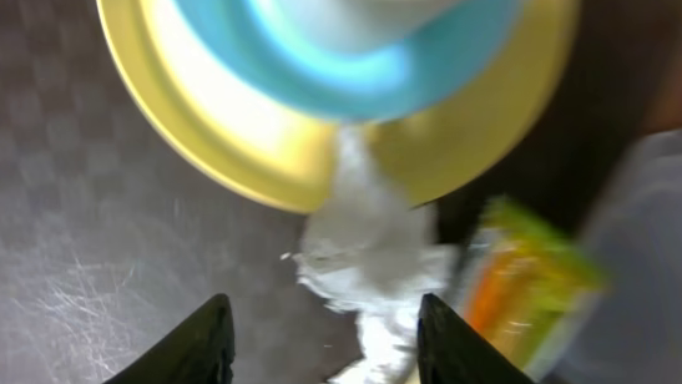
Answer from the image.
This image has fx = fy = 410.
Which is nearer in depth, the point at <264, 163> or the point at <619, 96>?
The point at <264, 163>.
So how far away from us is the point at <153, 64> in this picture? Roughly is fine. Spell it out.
Fifteen centimetres.
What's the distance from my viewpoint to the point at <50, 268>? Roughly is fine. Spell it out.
Sixteen centimetres.
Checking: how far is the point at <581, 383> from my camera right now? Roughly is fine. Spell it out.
Twenty centimetres.
